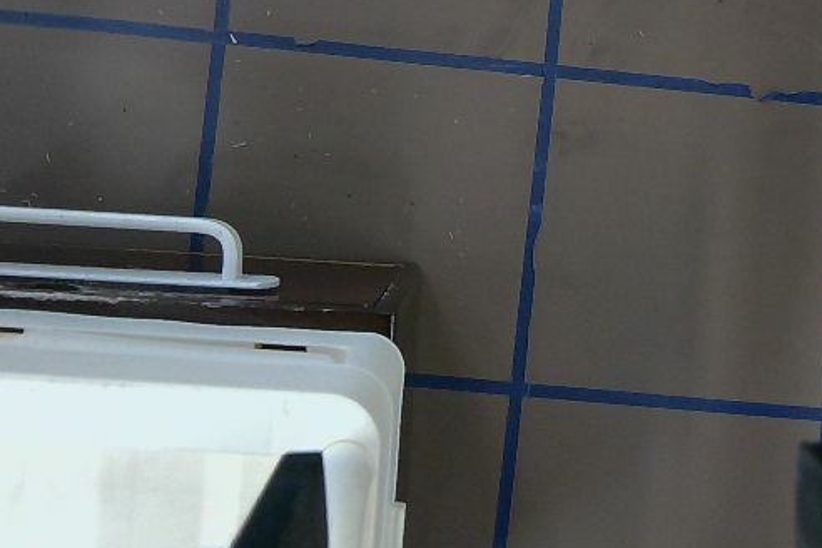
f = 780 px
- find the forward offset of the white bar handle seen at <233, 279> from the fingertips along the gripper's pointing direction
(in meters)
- 0.246 m
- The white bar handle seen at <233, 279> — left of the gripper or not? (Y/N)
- Y
